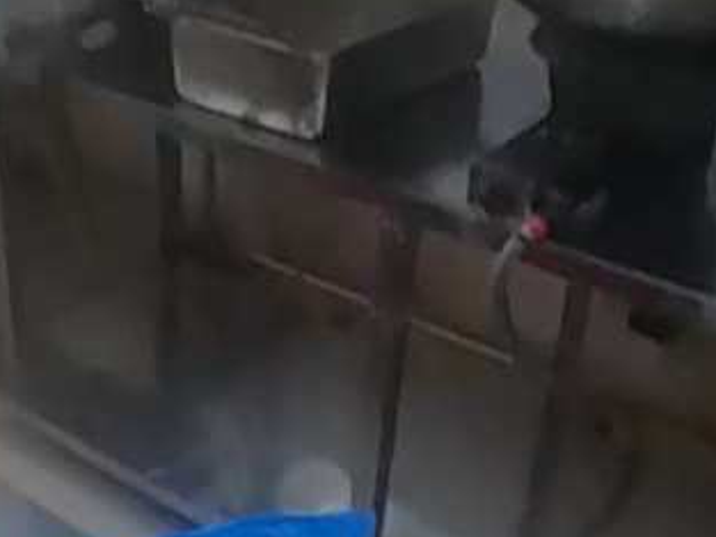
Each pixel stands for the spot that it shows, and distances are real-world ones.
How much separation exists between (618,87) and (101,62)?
0.813 m

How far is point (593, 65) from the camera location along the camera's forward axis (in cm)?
174.0

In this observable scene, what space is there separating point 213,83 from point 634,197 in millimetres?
631

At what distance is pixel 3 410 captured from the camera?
2.366 meters

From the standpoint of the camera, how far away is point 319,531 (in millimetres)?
734

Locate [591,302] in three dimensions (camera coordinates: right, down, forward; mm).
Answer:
(444, 69, 2582)

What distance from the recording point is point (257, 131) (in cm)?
189.0

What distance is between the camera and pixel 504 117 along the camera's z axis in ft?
6.860

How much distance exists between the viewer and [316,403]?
2164 mm

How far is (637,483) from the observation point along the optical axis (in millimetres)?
2408

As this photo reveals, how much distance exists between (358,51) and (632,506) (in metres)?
0.989

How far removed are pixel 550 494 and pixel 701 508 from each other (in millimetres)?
262

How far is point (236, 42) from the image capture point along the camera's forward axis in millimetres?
1866

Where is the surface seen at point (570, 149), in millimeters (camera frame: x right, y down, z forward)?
(277, -155, 1789)

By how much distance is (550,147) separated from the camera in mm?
1786

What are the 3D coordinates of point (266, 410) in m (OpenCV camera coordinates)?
(-0.157, 0.243, 2.211)

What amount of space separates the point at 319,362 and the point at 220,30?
57.3 centimetres
